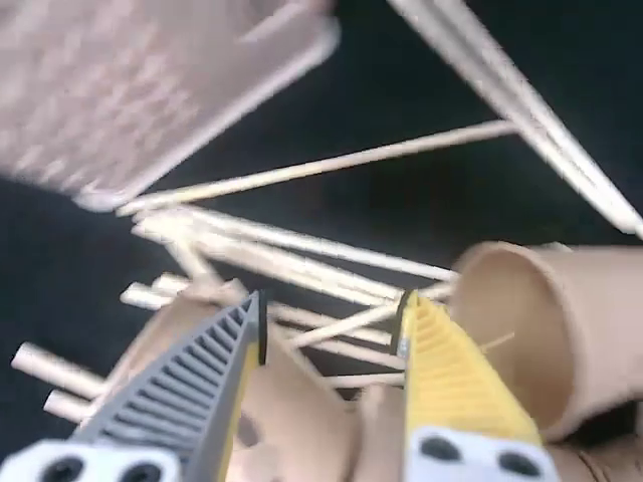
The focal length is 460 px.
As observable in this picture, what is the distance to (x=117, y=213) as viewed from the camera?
0.765 feet

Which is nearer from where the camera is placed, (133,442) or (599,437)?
(133,442)

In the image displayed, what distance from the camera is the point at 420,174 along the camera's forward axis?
0.23 m

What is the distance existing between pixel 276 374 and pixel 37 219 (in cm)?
14.9

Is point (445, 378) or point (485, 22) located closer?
point (445, 378)

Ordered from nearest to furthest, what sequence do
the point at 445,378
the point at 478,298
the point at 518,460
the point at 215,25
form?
the point at 518,460 < the point at 445,378 < the point at 215,25 < the point at 478,298

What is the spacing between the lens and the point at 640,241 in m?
0.22

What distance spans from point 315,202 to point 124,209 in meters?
0.10

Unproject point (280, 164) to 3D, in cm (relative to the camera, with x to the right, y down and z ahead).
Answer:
(-1.5, -3.6, 23.3)

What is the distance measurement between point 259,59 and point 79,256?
0.13 m

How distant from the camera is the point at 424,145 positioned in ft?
0.76

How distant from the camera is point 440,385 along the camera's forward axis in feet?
0.31

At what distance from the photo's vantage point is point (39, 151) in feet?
0.50

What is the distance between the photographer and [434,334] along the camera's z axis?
110mm

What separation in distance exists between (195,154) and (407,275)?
0.12 m

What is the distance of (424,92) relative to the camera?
23.4 centimetres

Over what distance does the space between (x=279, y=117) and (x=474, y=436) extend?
7.40 inches

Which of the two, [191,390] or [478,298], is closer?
[191,390]

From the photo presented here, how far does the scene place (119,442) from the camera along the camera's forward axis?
0.08 m

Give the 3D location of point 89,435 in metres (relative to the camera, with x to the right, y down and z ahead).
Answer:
(-0.038, 0.034, 0.078)

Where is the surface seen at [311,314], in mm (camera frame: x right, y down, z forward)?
(1, 40, 226)

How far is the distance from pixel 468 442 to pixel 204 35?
140 mm

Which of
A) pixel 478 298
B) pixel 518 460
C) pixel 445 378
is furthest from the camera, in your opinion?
pixel 478 298
